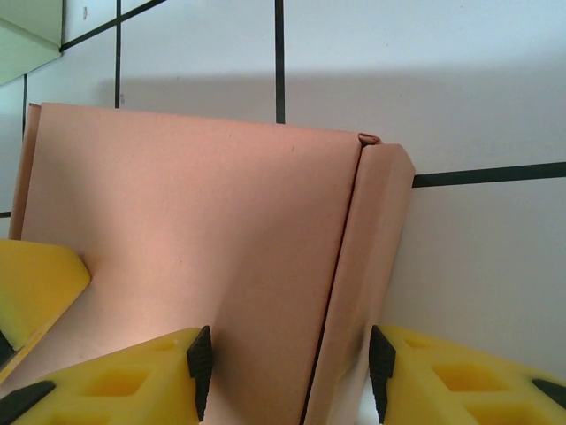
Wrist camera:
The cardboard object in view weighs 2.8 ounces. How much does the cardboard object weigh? 2.8 ounces
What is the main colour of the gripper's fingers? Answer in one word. Yellow
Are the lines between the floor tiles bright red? No, they are dark.
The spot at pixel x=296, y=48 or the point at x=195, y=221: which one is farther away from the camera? The spot at pixel x=296, y=48, it's more distant.
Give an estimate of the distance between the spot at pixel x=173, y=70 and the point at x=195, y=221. 9.7 centimetres
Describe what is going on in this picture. A gripper with yellow fingers and black tips is positioned over a pinkish cardboard object with a raised edge. The object rests on a surface of pale tiles separated by dark lines. Part of a pale object is visible in the top left corner.
